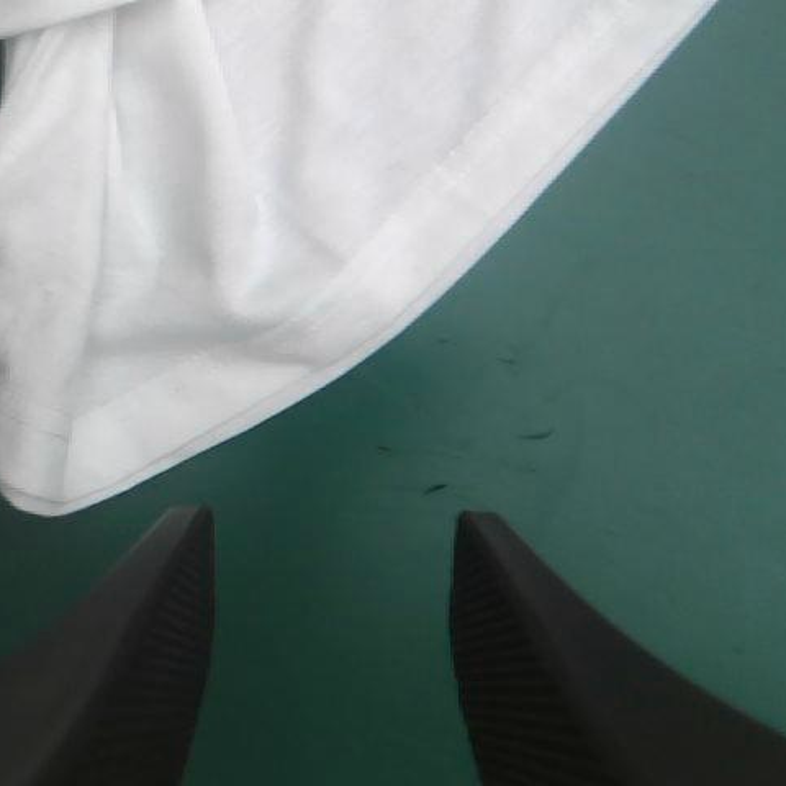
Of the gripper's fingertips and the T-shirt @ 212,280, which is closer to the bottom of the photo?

the gripper's fingertips

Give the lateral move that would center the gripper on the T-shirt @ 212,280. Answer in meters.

left: 0.032 m

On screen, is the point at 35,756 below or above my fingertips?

below

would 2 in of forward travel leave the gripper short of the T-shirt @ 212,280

yep

